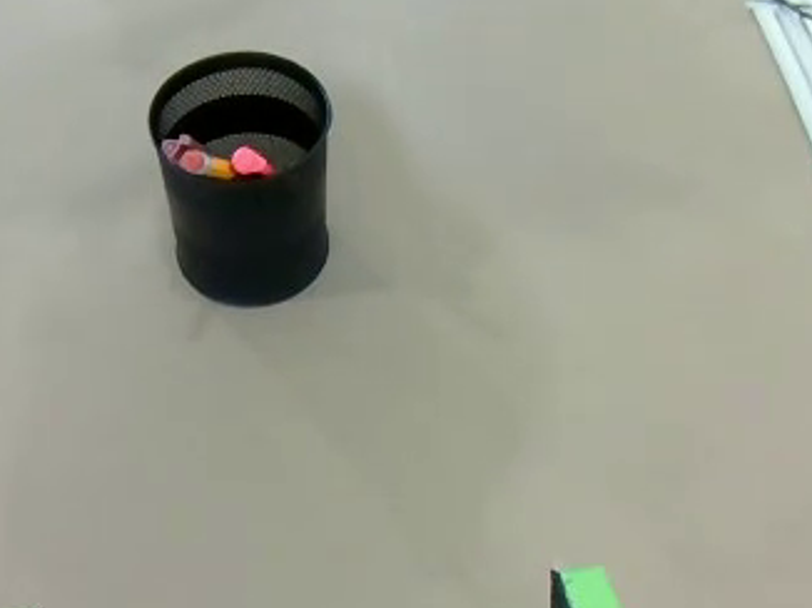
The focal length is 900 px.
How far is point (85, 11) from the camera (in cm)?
58.2
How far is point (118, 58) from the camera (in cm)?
55.6
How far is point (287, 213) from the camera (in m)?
0.405
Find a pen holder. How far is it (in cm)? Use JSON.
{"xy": [250, 232], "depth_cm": 40.9}
